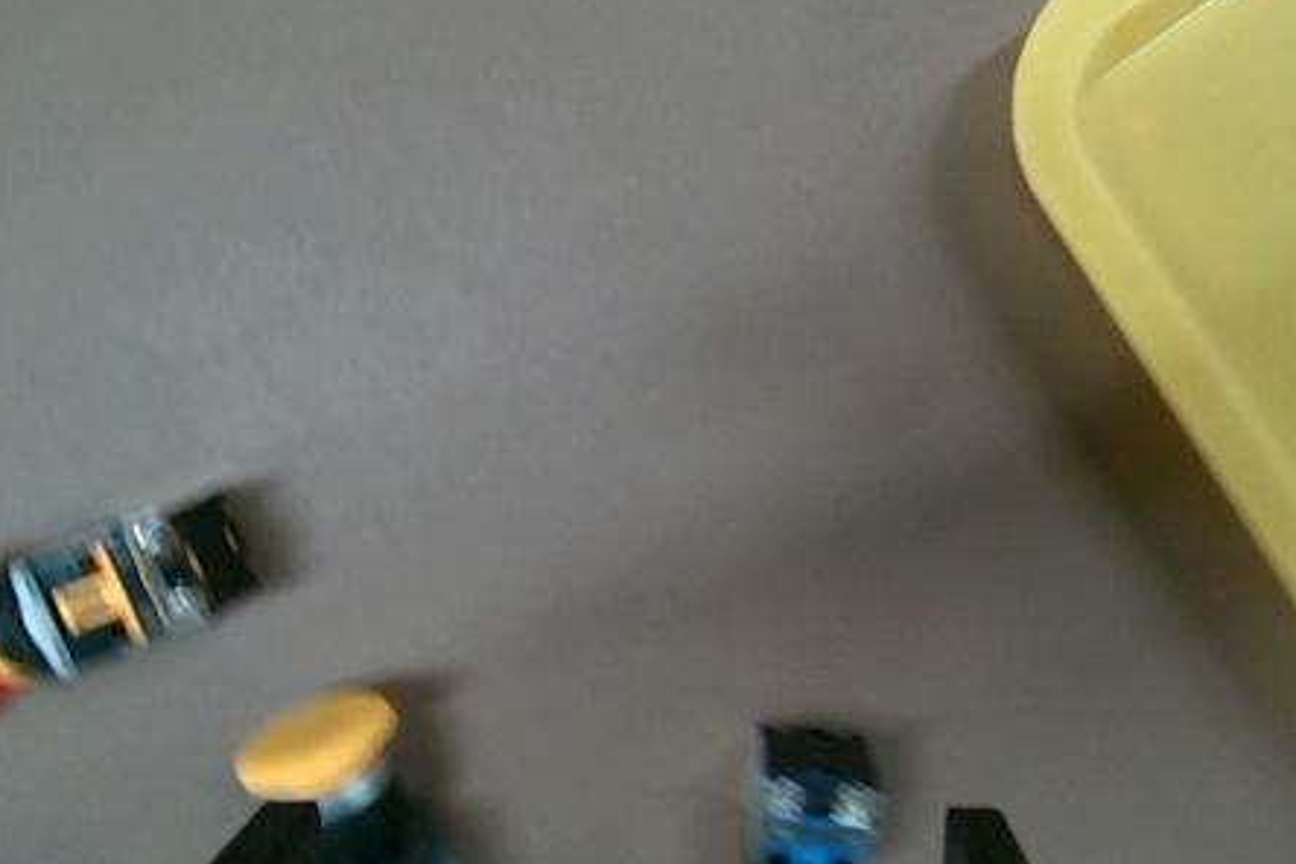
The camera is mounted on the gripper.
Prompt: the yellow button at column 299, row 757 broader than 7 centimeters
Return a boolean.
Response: false

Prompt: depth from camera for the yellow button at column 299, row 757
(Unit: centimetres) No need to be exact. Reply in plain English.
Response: The yellow button at column 299, row 757 sits about 28 centimeters away.

